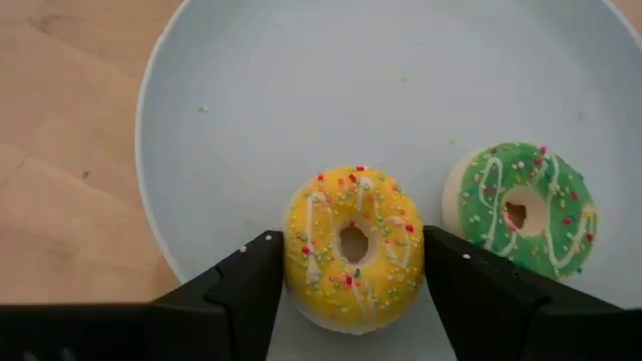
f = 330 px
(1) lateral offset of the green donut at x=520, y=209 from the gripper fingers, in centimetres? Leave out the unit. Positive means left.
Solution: -5.8
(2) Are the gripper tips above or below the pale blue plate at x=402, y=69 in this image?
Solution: below
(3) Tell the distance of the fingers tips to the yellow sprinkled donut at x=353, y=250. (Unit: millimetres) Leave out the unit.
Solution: 8
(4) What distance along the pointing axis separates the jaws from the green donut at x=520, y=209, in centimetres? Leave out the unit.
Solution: 0.7
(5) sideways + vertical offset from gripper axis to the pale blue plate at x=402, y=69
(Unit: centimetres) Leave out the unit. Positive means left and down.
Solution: -2.1, -5.3
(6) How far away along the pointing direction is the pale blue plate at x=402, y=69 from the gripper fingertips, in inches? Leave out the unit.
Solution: 1.7
